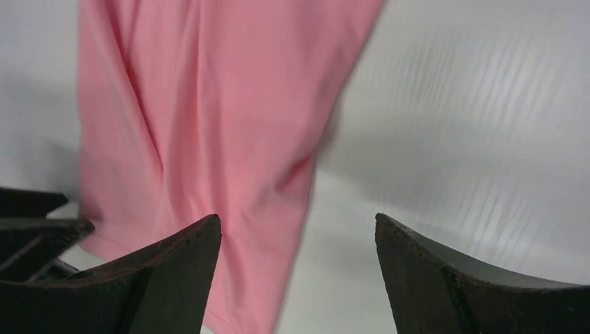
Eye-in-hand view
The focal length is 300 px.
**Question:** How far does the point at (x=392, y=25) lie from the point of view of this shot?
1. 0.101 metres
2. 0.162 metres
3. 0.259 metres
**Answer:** 2. 0.162 metres

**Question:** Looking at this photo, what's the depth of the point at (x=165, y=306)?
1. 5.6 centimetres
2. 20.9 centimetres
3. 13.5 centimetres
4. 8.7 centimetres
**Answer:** 4. 8.7 centimetres

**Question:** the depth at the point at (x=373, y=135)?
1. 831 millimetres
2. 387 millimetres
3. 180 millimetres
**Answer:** 3. 180 millimetres

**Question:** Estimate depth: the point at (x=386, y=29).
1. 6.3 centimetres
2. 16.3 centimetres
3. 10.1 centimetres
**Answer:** 2. 16.3 centimetres

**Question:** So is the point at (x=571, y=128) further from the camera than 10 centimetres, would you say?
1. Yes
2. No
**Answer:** 1. Yes

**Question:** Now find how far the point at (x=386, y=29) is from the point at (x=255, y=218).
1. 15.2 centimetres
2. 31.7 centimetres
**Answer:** 1. 15.2 centimetres

